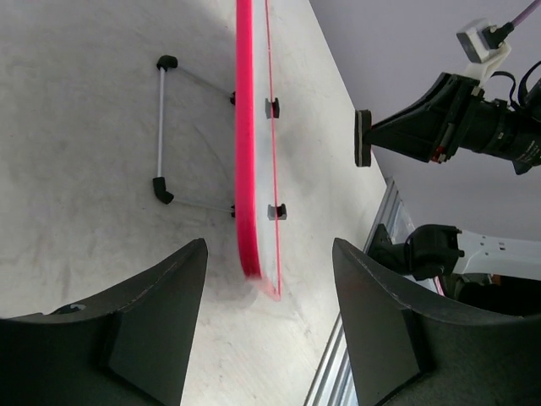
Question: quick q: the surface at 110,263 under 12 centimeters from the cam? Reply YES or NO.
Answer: NO

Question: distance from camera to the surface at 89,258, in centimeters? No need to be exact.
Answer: 24 centimeters

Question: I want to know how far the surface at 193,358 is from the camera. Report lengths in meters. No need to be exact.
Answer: 0.29 meters

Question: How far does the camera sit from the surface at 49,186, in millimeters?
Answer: 232 millimeters

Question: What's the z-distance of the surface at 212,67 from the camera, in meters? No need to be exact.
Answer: 0.40 meters

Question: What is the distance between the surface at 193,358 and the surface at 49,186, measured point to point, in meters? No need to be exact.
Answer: 0.18 meters

